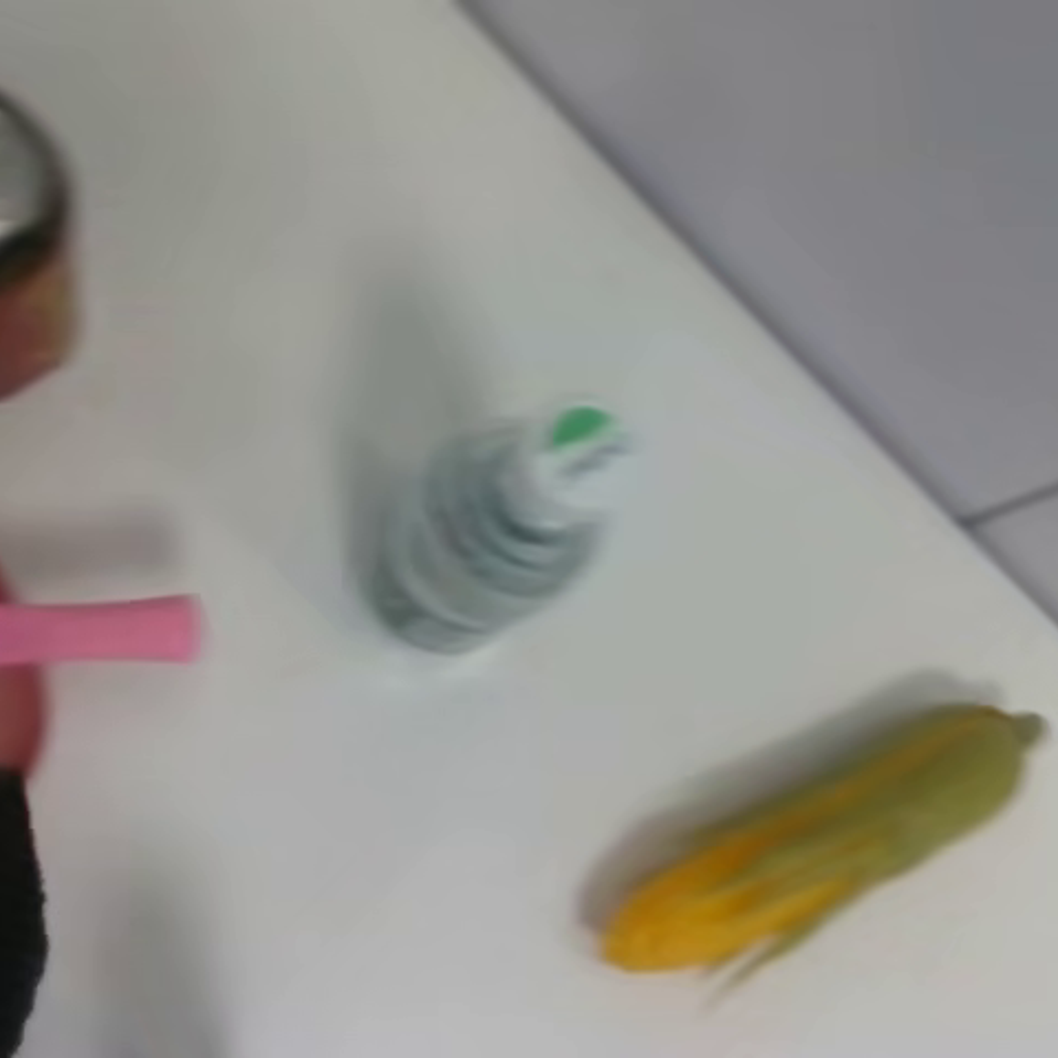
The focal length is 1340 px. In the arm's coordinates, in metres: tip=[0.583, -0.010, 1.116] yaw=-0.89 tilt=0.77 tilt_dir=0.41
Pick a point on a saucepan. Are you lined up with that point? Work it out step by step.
Saucepan: at (60, 631)
Where the gripper would land, going straight down: (250, 976)
Error right in the picture ≈ -0.065 m
Error up in the picture ≈ 0.085 m
Picture right, in the arm's axes = (cos(yaw), sin(yaw)) = (cos(-0.89), sin(-0.89)) = (0.629, -0.777)
Picture up, in the arm's axes = (-sin(yaw), cos(yaw)) = (0.777, 0.629)
Move = error right × picture right + error up × picture up = -0.065 × (0.629, -0.777) + 0.085 × (0.777, 0.629) = (0.025, 0.104) m
New position = tip + move = (0.583, -0.010) + (0.025, 0.104) = (0.608, 0.094) m
Length of the move = √(0.025² + 0.104²) = 0.107 m
Lined up (within 0.02 m)? 0.107 ≥ 0.02, so no
